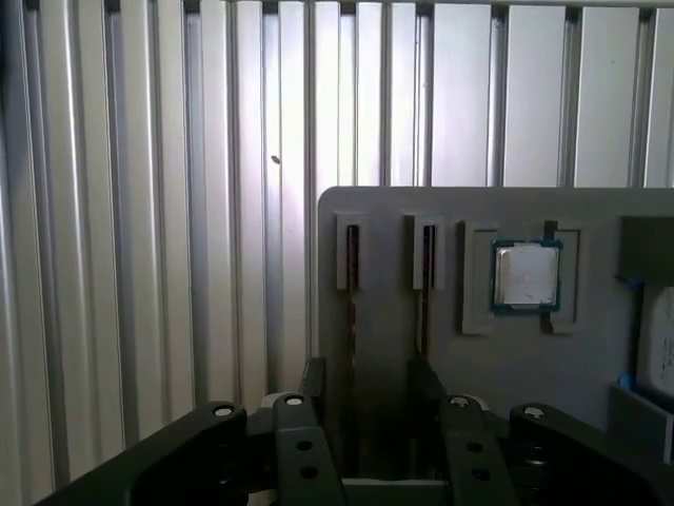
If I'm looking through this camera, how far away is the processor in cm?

20.8

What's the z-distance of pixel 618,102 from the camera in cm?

22.0

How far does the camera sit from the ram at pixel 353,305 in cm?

21.6

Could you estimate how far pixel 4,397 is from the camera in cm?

22.6

